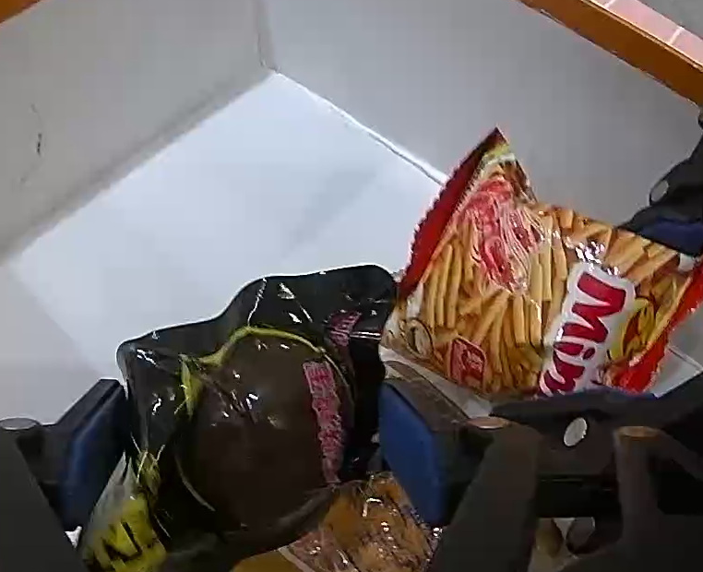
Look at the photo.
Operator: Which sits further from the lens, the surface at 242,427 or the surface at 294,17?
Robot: the surface at 294,17
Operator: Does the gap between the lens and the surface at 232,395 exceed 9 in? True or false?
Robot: false
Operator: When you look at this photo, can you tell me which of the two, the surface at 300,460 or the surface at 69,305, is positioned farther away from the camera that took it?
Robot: the surface at 69,305
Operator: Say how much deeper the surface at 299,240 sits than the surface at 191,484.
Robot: 5.6 in
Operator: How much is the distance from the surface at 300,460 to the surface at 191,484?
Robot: 0.8 in
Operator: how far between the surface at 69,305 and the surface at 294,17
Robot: 6.1 in
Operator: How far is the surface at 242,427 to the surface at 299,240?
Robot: 5.7 in
